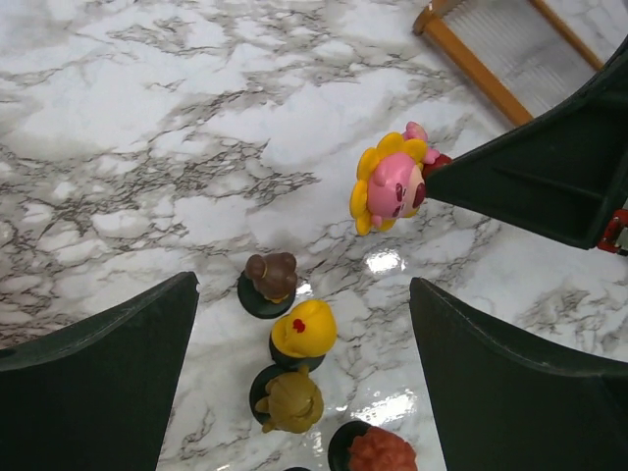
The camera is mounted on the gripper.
<question>closest to fingertips? the brown-haired figurine at pixel (267, 284) / the pink-and-yellow toy at pixel (389, 190)
Use a full sentence.</question>
<answer>From the fingertips, the nearer of the brown-haired figurine at pixel (267, 284) and the pink-and-yellow toy at pixel (389, 190) is the pink-and-yellow toy.</answer>
